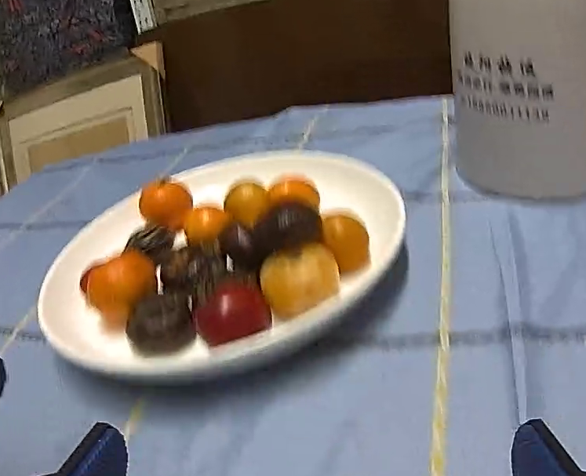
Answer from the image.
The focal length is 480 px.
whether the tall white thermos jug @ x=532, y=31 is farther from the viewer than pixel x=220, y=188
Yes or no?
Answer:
no
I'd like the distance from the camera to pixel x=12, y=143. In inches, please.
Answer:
The depth is 52.5 in.
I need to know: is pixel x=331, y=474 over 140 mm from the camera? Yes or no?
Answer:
yes
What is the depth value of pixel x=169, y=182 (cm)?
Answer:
Its depth is about 38.5 cm.
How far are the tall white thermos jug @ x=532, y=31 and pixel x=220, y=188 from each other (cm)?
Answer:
28.5 cm or so.
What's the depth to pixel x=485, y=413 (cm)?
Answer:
19.8 cm or so.
